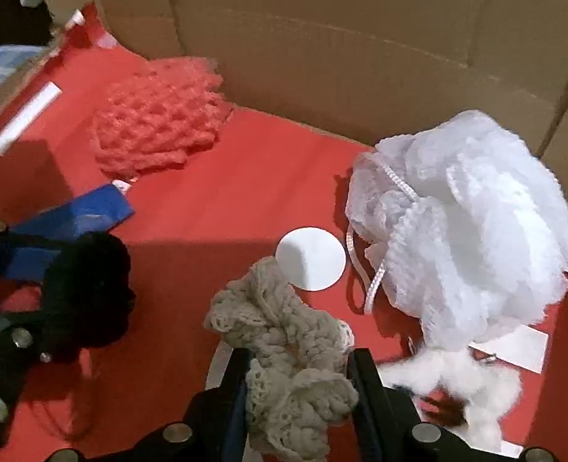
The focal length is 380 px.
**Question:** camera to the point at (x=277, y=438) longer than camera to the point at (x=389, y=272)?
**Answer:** No

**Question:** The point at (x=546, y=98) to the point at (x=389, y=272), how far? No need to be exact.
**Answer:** 10 cm or so.

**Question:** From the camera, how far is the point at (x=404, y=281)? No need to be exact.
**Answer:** Approximately 13 cm.

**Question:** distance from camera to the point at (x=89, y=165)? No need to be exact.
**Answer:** The camera is 21 cm from the point at (x=89, y=165).

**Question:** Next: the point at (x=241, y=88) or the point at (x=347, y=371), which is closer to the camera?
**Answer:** Going with the point at (x=347, y=371).

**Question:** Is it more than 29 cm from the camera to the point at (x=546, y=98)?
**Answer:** No

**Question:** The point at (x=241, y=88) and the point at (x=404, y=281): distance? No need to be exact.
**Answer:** Best guess: 15 cm.

